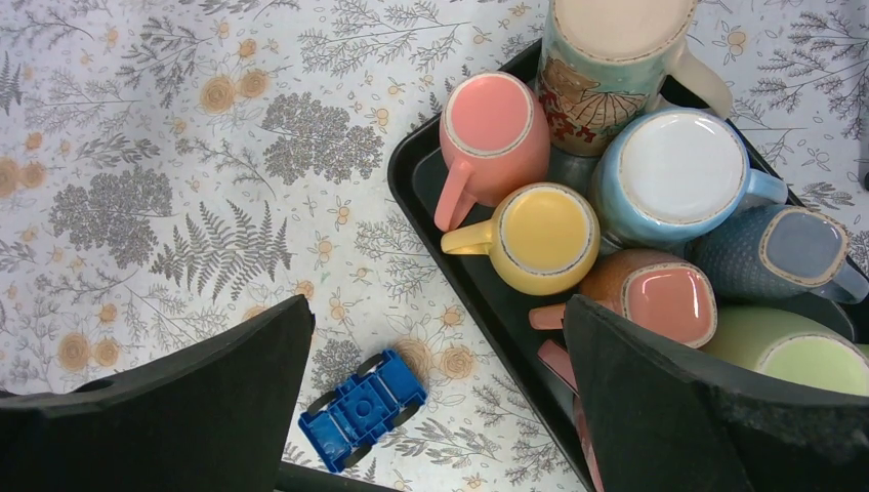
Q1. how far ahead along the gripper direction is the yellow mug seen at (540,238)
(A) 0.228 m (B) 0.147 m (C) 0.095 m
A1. (C)

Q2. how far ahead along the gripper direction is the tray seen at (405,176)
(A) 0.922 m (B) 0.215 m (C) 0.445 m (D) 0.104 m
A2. (B)

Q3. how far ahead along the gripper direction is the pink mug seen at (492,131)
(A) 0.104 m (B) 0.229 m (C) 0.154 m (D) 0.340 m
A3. (C)

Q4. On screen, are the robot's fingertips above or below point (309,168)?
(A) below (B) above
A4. (A)

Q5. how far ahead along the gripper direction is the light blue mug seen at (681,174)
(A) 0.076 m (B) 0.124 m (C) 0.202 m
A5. (B)

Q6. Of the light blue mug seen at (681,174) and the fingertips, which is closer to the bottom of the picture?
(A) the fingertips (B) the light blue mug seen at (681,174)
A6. (A)

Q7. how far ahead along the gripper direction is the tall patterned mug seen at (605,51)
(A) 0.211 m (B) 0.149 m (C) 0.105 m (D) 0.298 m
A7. (B)

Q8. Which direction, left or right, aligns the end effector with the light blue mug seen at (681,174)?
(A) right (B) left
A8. (A)

